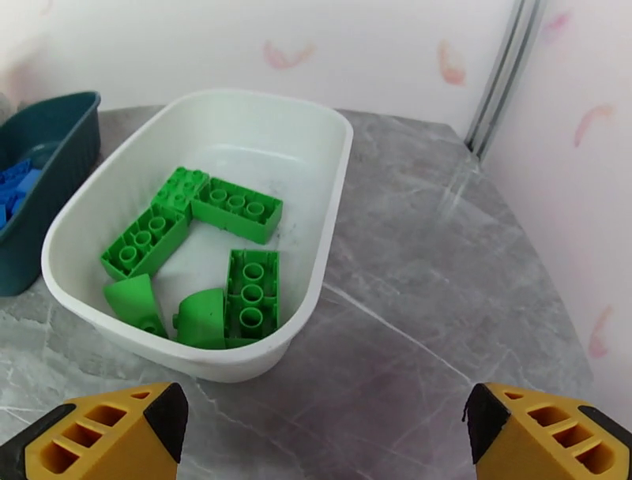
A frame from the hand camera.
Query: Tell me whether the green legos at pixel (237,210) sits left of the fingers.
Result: Yes.
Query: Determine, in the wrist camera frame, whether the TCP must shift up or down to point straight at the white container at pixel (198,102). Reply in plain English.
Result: For the fingers to point right at the white container at pixel (198,102), the wrist-cam view says move up.
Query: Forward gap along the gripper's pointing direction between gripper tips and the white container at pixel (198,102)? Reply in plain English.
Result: Along the tool axis, the white container at pixel (198,102) sits beyond the tool tip by 24.4 cm.
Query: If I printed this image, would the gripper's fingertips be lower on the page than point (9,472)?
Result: No.
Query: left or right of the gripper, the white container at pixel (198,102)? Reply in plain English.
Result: Aligning the TCP with the white container at pixel (198,102) requires a shift to the left.
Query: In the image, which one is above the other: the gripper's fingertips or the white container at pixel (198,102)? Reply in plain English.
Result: In the image, the white container at pixel (198,102) is above the gripper's fingertips.
